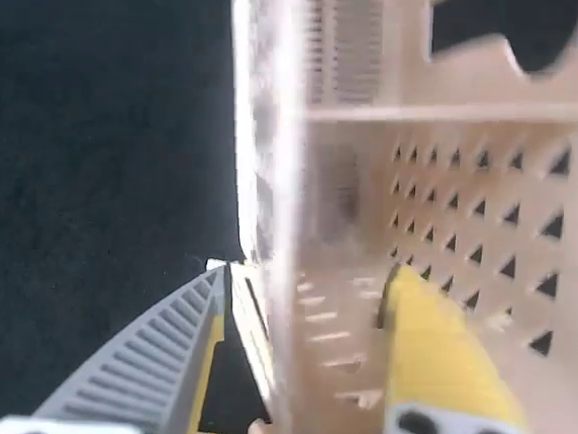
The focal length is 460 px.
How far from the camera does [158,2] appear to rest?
0.211 m

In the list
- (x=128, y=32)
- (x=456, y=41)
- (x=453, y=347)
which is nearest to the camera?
(x=453, y=347)

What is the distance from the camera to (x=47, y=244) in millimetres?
229

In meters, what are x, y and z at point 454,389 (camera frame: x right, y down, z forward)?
(0.031, 0.033, 0.087)

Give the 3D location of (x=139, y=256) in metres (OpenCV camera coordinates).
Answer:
(-0.077, 0.020, 0.235)

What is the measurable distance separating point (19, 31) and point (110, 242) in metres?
0.105

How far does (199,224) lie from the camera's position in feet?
0.770

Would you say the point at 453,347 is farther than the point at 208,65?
No

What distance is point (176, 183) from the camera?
0.229m

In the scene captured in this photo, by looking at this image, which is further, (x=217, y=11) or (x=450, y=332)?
(x=217, y=11)

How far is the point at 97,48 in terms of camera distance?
21.2 cm

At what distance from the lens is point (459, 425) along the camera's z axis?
3.04 inches

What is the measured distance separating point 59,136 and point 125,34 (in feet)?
0.189

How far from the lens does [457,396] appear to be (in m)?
0.085

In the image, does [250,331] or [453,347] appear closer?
[453,347]

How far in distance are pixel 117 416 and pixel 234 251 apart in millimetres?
162

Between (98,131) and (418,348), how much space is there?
7.24 inches

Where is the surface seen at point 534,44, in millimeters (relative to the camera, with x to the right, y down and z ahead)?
(127, -90, 238)

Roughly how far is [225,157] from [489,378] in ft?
0.551

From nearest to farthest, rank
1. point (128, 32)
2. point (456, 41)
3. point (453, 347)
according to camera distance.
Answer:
point (453, 347)
point (128, 32)
point (456, 41)

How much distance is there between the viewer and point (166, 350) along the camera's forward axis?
3.82 inches

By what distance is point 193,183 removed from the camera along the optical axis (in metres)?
0.230

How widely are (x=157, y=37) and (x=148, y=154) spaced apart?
0.178 feet
